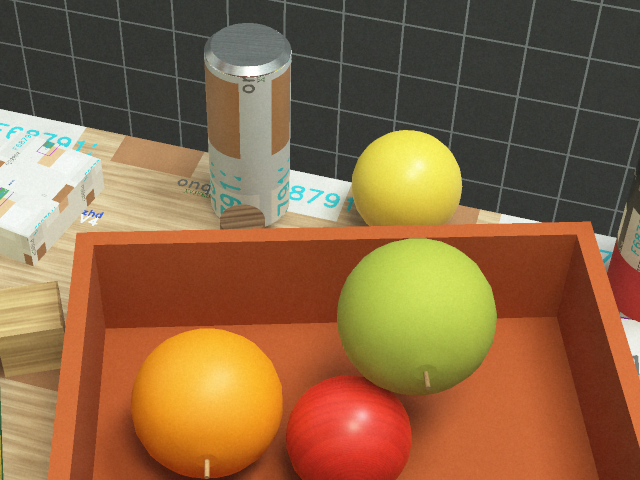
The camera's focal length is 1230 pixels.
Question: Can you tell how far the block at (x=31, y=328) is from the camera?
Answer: 70.5 cm

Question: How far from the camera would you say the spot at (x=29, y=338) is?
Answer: 70.7 cm

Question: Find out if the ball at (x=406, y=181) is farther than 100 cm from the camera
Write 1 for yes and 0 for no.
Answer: 0

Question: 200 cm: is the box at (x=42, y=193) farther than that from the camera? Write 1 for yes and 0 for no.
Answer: 0

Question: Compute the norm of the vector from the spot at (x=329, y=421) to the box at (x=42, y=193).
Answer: 28.3 cm

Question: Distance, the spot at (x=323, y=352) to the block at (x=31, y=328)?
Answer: 17.2 cm

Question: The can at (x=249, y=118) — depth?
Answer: 75.0 cm

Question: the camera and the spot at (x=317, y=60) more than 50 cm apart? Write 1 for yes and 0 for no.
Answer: 1

